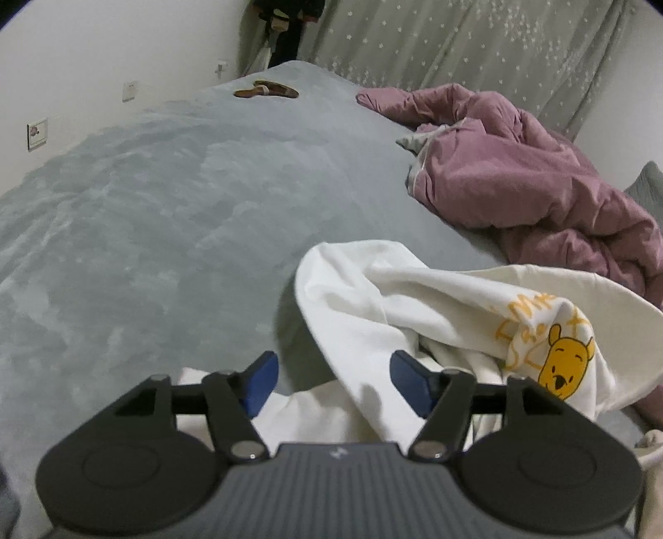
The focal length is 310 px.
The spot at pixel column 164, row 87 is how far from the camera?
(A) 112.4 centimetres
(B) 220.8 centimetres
A
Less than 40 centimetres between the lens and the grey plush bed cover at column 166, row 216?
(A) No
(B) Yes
B
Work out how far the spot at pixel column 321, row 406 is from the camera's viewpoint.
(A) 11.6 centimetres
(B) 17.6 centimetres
B
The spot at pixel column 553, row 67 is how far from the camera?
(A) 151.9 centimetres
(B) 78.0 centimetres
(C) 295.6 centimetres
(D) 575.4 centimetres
A
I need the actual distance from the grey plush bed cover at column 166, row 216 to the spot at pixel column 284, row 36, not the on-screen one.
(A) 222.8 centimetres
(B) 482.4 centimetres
A
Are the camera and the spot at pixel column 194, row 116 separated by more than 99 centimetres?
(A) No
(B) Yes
A
